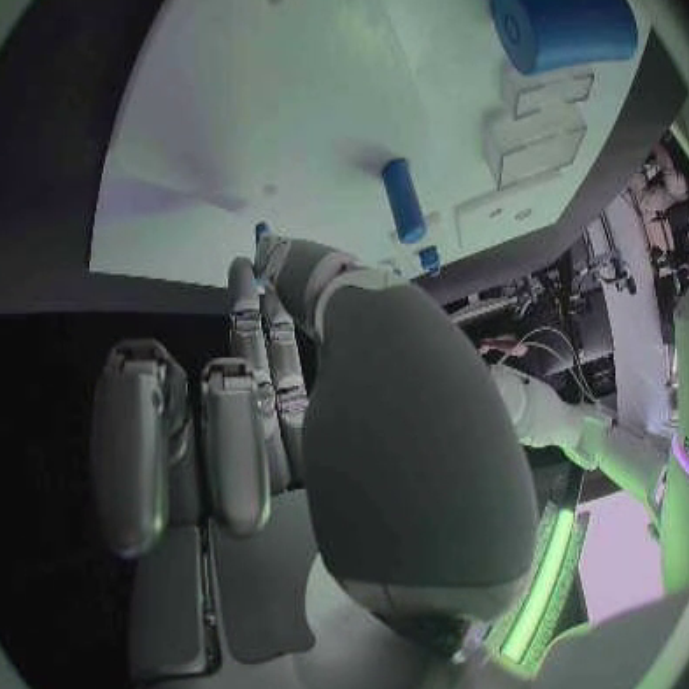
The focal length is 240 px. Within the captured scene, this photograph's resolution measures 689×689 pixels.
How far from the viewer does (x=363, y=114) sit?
95 mm

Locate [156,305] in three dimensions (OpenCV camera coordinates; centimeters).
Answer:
(-22.1, -3.7, 22.1)

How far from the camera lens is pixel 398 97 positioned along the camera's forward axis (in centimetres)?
8.9

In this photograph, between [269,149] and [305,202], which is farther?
[305,202]

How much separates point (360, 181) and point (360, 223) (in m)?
0.051

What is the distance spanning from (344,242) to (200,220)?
0.130 metres

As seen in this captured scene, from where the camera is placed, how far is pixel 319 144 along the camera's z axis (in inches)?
4.20

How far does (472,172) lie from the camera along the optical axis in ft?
0.497

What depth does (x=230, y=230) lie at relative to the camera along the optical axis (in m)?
0.147

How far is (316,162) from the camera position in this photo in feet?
0.385

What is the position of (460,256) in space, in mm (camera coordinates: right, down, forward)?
(174, -105, 320)

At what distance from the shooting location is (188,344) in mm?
280

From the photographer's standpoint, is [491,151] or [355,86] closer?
[355,86]

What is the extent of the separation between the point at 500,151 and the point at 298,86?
0.395ft

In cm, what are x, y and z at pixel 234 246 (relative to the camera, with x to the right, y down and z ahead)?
(-8.7, -6.3, 16.8)

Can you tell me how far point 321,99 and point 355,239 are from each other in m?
0.135

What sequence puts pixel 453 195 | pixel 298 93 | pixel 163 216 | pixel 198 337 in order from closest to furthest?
pixel 298 93 < pixel 163 216 < pixel 453 195 < pixel 198 337

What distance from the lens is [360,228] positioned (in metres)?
0.200

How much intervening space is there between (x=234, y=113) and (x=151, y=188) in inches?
2.27

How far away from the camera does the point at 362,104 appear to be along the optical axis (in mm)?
90

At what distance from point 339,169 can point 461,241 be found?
202 millimetres

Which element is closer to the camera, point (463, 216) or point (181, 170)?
point (181, 170)

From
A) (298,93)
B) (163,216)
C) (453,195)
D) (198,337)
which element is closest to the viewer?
(298,93)
